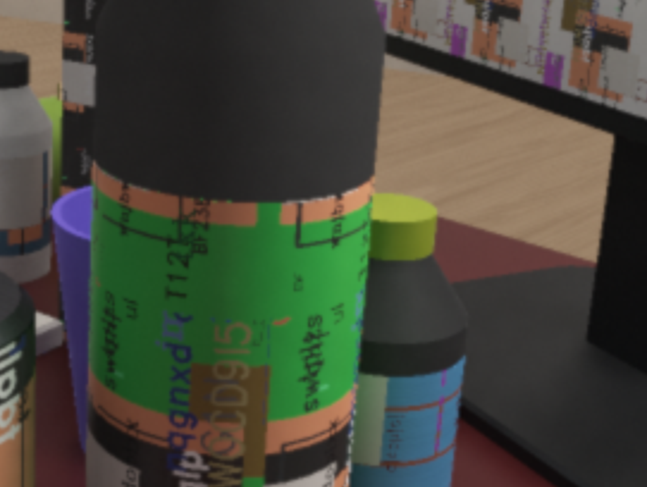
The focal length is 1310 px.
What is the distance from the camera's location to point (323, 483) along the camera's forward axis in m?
0.359

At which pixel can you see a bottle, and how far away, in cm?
[230,201], 31.8 cm

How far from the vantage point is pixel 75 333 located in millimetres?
474

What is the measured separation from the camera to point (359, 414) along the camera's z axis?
1.403 feet

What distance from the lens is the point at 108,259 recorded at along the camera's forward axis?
33.8 centimetres

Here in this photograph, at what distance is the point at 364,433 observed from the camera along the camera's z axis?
0.430 metres

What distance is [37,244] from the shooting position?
65.3 centimetres

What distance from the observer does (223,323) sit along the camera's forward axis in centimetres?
32.8

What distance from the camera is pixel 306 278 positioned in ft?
1.087
